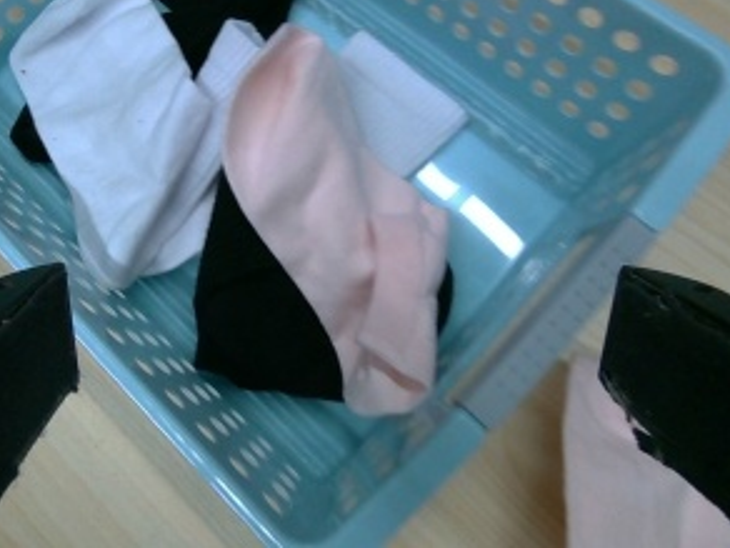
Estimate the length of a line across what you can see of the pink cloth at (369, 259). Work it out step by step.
Actual size ≈ 14.1 cm
Edges: (260, 57), (432, 376)
Size in the image = √((432 - 260)² + (376 - 57)²) = 362 px
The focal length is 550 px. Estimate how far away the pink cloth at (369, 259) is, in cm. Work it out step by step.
Depth = focal length × actual size / size in the image = 550 × 14.1 / 362 = 21.4 cm
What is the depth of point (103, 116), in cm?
25.6
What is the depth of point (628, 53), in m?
0.194
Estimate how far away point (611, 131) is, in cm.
22.6
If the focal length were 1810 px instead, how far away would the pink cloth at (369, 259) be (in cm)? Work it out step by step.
Depth = focal length × actual size / size in the image = 1810 × 14.1 / 362 = 70.5 cm
